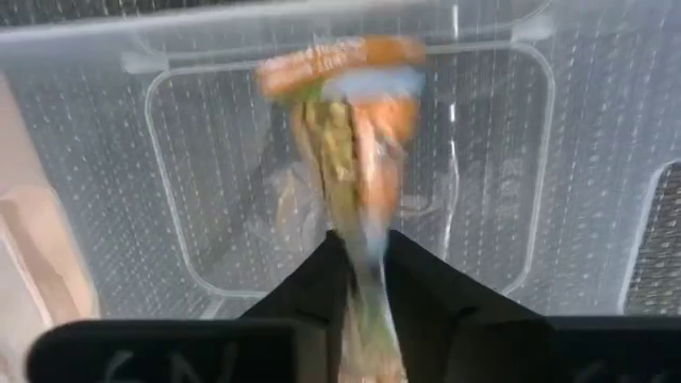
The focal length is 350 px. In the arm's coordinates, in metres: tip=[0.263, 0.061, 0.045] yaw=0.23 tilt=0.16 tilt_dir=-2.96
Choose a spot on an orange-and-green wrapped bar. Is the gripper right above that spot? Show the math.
Orange-and-green wrapped bar: pixel (351, 138)
Spot straight below the gripper: (371, 248)
Gap right in the picture ≈ -0.008 m
Gap up in the picture ≈ 0.034 m
Picture right, in the arm's axes = (cos(yaw), sin(yaw)) = (cos(0.23), sin(0.23)) = (0.974, 0.228)
Picture up, in the arm's axes = (-sin(yaw), cos(yaw)) = (-0.228, 0.974)
Move = gap right · picture right + gap up · picture up = -0.008 · (0.974, 0.228) + 0.034 · (-0.228, 0.974) = (-0.016, 0.031) m
New position = tip + move = (0.263, 0.061) + (-0.016, 0.031) = (0.247, 0.092) m
Distance to move = √((-0.016)² + 0.031²) = 0.035 m
Lined up (within 0.02 m)? 0.035 ≥ 0.02, so no
